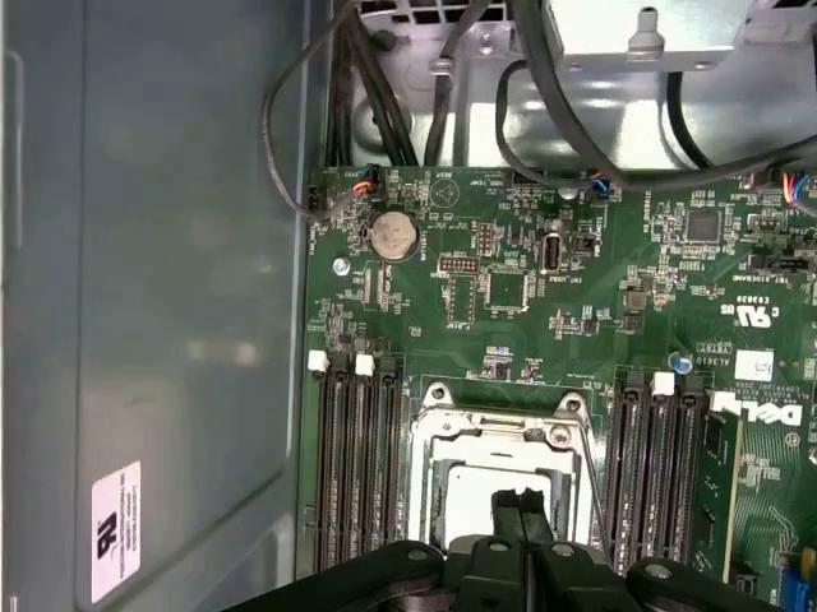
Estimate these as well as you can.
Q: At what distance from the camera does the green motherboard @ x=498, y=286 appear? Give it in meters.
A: 0.209
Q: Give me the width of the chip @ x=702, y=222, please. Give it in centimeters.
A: 1.2
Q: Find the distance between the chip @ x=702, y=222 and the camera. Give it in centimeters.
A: 19.2
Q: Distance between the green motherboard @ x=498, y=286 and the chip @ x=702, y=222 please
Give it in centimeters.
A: 8.1
